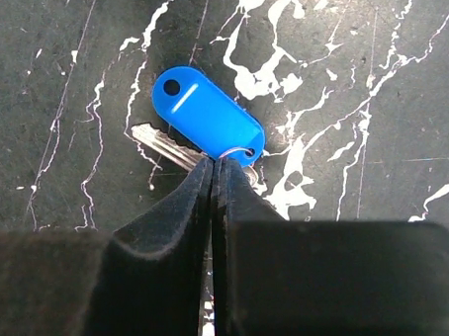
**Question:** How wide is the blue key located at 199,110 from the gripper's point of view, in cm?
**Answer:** Around 2.1 cm

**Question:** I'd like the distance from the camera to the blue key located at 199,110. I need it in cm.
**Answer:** Around 13.9 cm

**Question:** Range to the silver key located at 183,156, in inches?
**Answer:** Around 6.0 in

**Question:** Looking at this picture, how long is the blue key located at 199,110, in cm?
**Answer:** Around 4.7 cm

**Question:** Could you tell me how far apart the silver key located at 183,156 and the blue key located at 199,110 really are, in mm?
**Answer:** Around 24 mm

